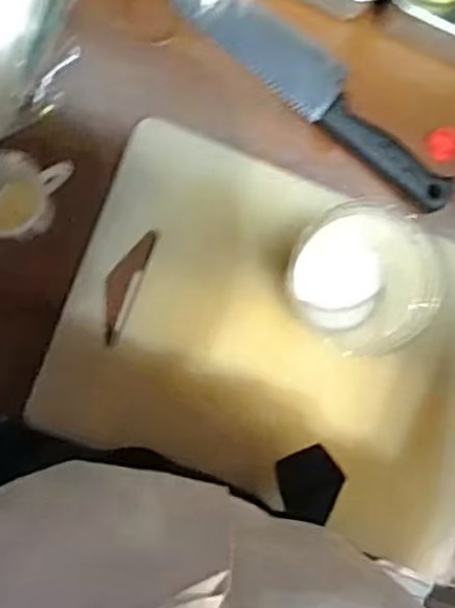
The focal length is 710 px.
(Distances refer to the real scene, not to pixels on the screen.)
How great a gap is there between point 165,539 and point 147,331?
0.25 meters

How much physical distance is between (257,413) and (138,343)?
0.11 metres

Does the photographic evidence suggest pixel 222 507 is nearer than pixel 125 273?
Yes

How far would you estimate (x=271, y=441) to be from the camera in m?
0.54

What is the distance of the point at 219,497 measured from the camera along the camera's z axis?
389 millimetres

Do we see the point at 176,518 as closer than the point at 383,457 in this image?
Yes

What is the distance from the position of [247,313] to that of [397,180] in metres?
0.15

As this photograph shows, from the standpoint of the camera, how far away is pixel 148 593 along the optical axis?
27.3cm

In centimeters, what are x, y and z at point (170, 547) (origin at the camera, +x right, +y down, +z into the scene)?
(-2.5, 10.6, 30.6)

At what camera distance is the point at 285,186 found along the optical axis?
21.55 inches

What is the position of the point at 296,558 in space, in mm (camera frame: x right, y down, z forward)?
(32, 120, 334)

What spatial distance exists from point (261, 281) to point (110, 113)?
0.17 m

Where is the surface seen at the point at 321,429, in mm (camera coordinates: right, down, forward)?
(72, 96, 546)

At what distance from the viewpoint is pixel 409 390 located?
561 mm

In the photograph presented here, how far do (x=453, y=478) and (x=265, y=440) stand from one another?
0.15 m

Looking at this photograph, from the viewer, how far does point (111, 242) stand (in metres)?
0.54

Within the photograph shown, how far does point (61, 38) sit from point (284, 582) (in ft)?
1.36

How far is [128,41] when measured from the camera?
548 mm

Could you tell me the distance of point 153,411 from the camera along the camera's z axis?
54.2 centimetres

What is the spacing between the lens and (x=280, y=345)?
0.55 meters

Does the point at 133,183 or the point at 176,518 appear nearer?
the point at 176,518
